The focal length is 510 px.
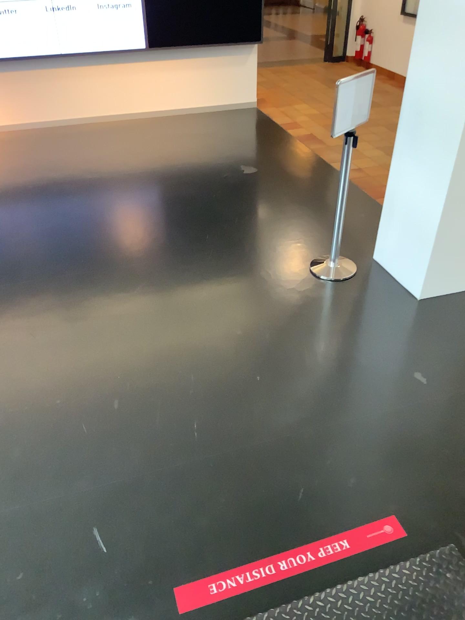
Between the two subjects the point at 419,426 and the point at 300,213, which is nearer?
the point at 419,426

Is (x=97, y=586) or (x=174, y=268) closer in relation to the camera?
(x=97, y=586)

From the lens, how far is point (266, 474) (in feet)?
8.02

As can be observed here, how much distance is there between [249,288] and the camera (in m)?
3.74

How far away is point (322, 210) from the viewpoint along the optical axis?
4793 millimetres

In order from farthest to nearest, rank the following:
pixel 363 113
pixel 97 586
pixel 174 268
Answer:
1. pixel 174 268
2. pixel 363 113
3. pixel 97 586

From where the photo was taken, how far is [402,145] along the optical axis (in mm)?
3418

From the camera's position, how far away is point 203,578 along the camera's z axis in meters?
2.04

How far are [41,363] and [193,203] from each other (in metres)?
2.45

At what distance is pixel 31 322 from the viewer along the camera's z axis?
3412 millimetres

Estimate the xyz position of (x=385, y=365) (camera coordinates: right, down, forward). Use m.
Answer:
(0.91, 0.37, 3.06)

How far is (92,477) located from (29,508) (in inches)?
11.6

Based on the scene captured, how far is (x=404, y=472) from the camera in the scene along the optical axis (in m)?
2.45

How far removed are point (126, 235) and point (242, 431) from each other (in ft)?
7.80

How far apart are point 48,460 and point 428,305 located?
2.59m

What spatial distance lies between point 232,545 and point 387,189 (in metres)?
2.67

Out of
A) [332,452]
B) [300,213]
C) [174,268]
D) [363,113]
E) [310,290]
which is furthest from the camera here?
[300,213]

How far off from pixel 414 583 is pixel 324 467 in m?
0.69

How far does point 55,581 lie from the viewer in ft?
6.69

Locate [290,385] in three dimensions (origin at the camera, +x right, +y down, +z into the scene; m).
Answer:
(0.34, 0.47, 2.94)

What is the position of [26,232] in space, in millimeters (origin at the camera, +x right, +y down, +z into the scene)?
(-1781, -616, 4469)

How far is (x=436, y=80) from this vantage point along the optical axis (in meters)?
2.98

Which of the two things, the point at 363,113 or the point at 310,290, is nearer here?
the point at 363,113
